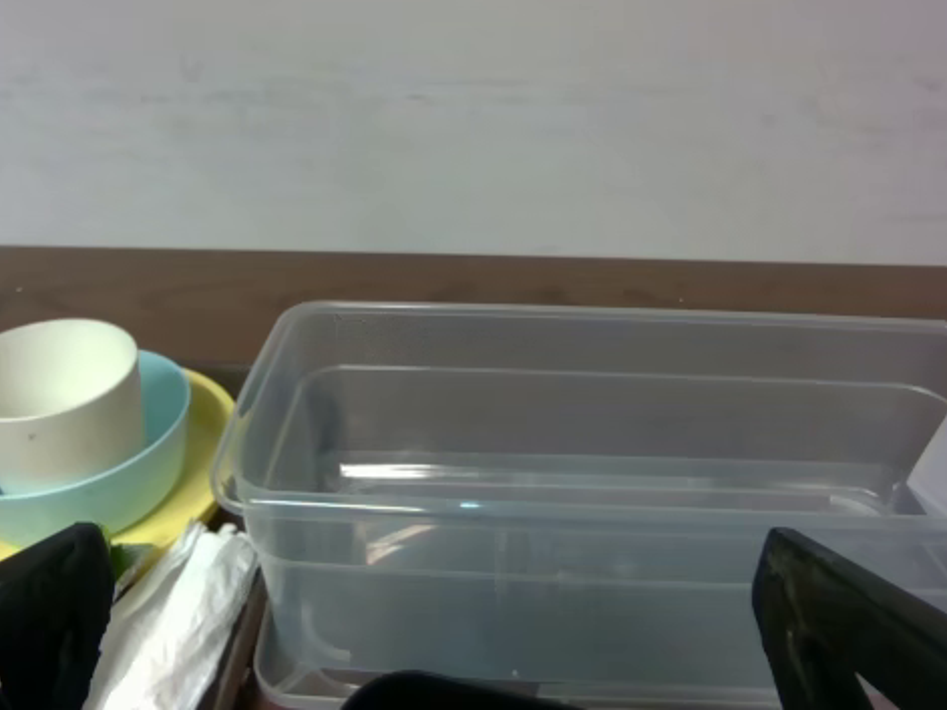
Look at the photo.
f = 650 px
Which way — right or left — should the gripper move to back off from the cup at (39, 391)?
Answer:
right
The gripper stays where it is. In which sideways direction in the picture should the white napkin at (173, 618) be moved to line up with it?
Answer:
right
The cup at (39, 391) stays where it is. Does the white napkin at (173, 618) need to move up or down in the image to get there?
Answer:
up
